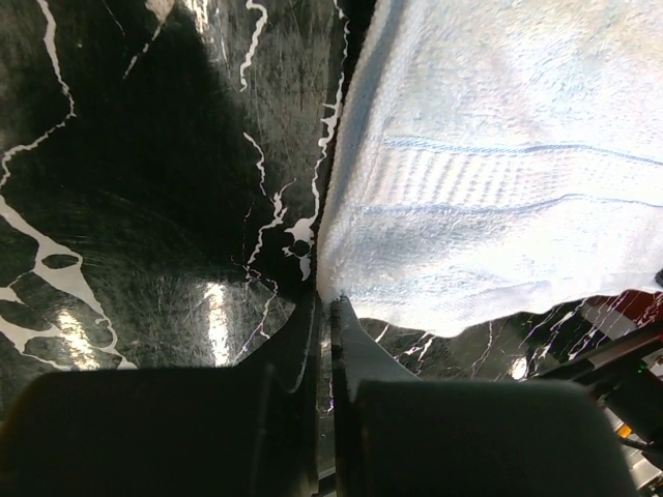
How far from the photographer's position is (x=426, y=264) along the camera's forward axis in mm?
160

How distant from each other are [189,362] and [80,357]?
3.4 cm

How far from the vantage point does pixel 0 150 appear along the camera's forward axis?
0.081 meters

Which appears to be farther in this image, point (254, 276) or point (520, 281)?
point (520, 281)

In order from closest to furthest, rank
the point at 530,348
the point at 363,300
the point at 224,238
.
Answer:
the point at 224,238 → the point at 363,300 → the point at 530,348

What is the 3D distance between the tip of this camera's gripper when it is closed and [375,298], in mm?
23

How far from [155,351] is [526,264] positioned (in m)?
0.169

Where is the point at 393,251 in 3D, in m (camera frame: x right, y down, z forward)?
(0.022, 0.000, 0.149)

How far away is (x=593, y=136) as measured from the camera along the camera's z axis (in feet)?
0.540

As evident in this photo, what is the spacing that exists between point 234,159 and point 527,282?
17.0 cm

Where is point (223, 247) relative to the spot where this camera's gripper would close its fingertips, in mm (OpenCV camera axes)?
(-31, -21, -29)

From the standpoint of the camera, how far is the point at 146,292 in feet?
0.385

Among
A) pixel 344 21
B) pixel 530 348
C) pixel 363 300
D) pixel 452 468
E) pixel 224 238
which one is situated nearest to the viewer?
pixel 452 468

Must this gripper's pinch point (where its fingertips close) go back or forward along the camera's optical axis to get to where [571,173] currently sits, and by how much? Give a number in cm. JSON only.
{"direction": "forward", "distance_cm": 2.3}

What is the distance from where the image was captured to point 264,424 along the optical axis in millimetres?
37

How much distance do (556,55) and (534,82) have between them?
0.010m

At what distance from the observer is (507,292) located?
0.683ft

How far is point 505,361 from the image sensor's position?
288 mm

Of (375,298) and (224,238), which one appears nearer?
(224,238)

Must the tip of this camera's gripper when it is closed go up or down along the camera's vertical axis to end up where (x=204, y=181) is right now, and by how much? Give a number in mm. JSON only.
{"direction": "up", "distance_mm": 38}

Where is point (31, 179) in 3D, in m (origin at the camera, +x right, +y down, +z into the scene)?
(-0.065, -0.016, 0.087)

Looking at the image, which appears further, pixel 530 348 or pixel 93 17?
pixel 530 348

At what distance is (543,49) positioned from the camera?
126 millimetres

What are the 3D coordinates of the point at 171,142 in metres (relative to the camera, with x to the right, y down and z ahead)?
(-0.038, -0.026, 0.095)

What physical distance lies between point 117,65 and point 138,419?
77 mm

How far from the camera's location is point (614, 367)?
44.0cm
